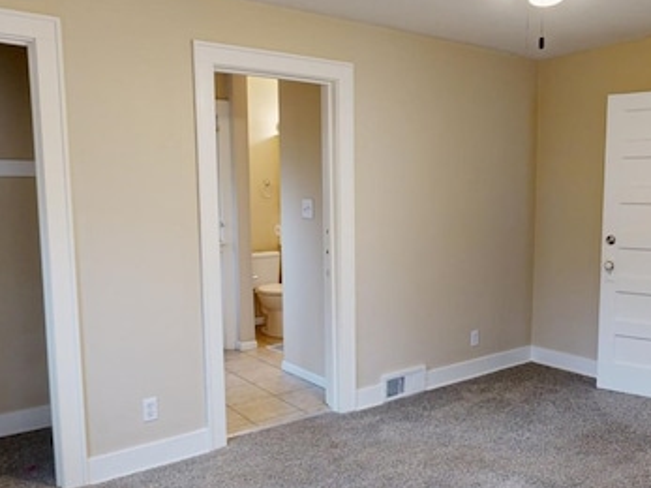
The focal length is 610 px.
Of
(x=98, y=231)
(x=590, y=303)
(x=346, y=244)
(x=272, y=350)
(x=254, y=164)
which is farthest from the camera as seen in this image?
(x=254, y=164)

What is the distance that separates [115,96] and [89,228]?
615 mm

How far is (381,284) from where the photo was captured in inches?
153

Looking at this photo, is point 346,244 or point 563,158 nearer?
point 346,244

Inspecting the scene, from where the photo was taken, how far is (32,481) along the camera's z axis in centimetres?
298

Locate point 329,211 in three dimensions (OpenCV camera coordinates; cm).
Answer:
(3, -19, 367)

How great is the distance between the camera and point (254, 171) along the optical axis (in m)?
6.30

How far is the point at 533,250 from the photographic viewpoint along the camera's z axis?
4.70 m

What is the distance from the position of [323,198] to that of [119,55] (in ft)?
4.64

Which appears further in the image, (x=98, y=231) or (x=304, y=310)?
(x=304, y=310)

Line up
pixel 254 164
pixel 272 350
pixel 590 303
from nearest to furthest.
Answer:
pixel 590 303 → pixel 272 350 → pixel 254 164

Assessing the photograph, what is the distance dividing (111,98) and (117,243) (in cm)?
66

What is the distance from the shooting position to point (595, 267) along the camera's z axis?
4.28m

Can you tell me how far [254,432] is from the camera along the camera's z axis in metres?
3.51

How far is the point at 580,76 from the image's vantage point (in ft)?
14.1

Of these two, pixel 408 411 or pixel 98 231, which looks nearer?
pixel 98 231

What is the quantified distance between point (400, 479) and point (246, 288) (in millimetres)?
2791

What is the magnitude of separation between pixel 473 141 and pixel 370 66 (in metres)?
1.01

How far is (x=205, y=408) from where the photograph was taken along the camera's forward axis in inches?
129

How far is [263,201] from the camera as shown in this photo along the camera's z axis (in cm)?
636

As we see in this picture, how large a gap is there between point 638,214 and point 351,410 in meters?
2.23

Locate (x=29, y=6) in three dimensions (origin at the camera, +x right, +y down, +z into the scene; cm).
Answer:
(-123, -99, 270)

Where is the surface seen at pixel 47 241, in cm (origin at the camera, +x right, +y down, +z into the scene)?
(-120, -1, 278)
